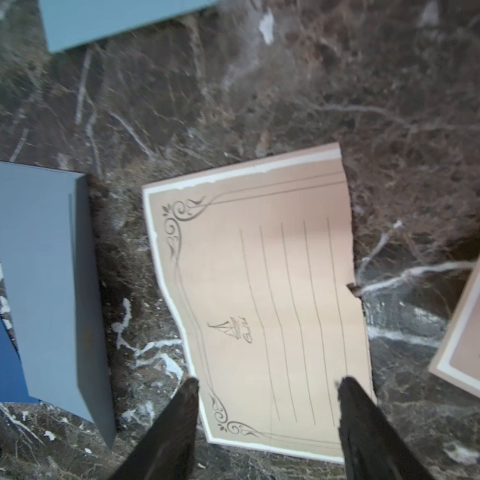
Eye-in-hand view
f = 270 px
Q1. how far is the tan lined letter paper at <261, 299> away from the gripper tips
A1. Around 7.0 cm to the tan lined letter paper at <261, 299>.

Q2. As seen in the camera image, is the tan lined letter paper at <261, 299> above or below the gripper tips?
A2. The tan lined letter paper at <261, 299> appears above the gripper tips in the camera image.

